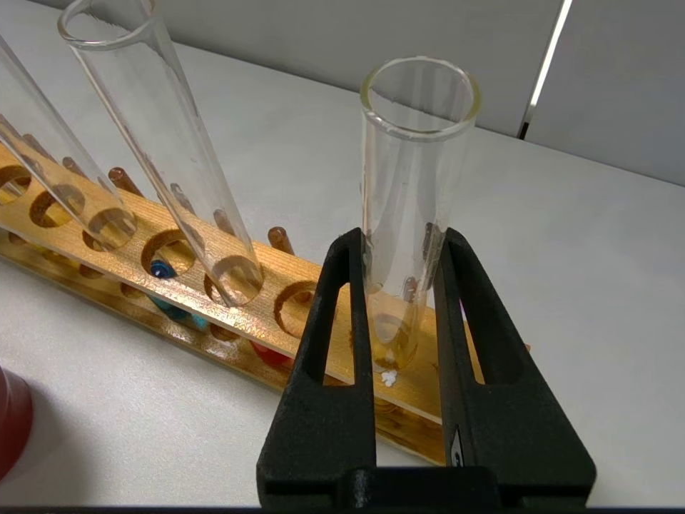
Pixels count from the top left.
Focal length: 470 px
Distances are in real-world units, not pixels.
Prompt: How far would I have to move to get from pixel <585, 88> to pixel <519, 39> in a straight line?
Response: 1.9 in

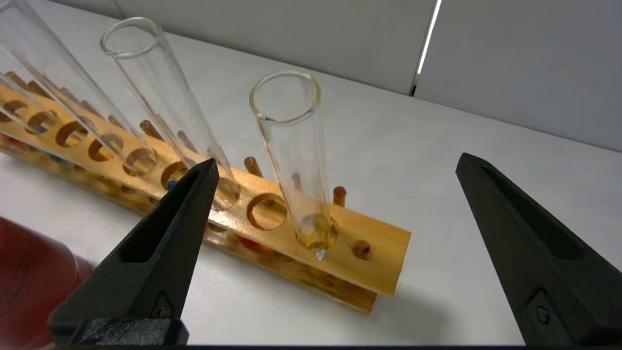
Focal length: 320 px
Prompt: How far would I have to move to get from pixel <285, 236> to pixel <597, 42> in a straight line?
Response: 10.0 in

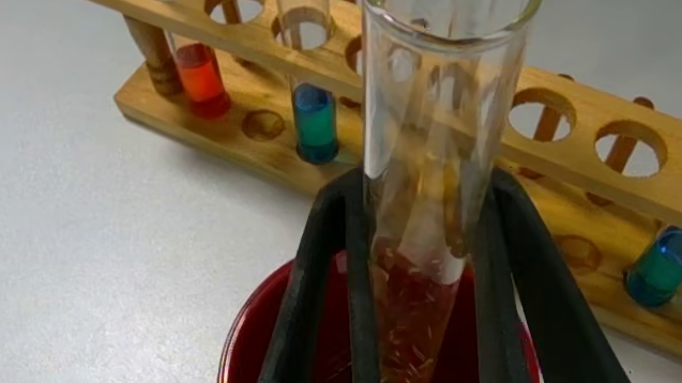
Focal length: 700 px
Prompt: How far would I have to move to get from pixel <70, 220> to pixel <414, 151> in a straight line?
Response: 9.6 in

